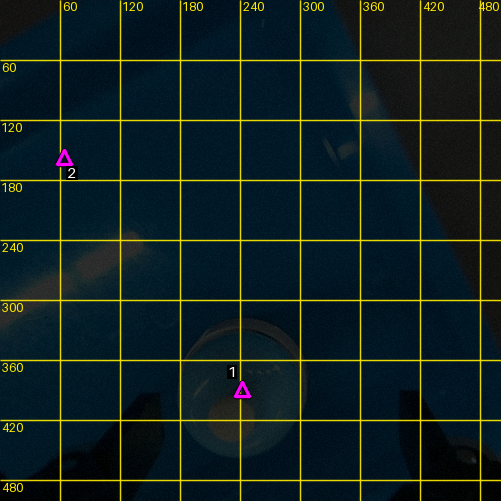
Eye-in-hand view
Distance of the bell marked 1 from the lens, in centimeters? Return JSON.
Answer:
{"answer_cm": 17.9}
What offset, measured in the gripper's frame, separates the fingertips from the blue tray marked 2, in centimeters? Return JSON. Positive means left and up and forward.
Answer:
{"left_cm": 10.9, "up_cm": 10.2, "forward_cm": 4.9}
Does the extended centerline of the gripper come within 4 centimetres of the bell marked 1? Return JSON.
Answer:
{"answer": true}
